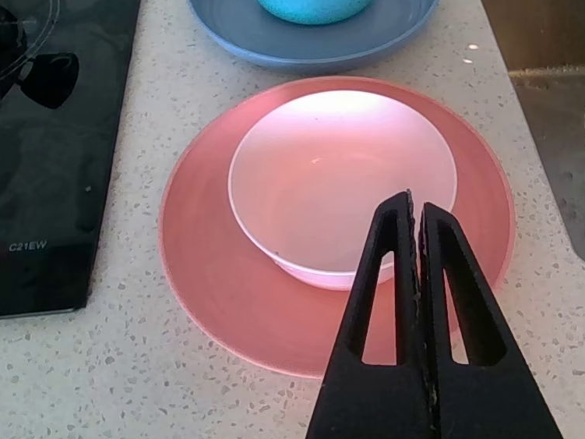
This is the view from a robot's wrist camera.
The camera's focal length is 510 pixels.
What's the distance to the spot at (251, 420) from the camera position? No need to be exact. ~240 mm
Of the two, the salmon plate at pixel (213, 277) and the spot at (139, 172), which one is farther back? the spot at (139, 172)
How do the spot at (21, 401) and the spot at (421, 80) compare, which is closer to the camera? the spot at (21, 401)
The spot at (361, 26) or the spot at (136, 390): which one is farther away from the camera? the spot at (361, 26)
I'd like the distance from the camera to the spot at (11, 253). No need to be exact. ~291 mm
